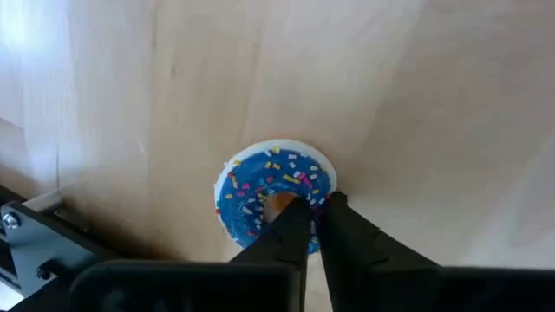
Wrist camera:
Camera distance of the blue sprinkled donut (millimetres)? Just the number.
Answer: 103
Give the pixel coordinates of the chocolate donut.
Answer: Not in this picture
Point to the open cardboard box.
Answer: Not in view
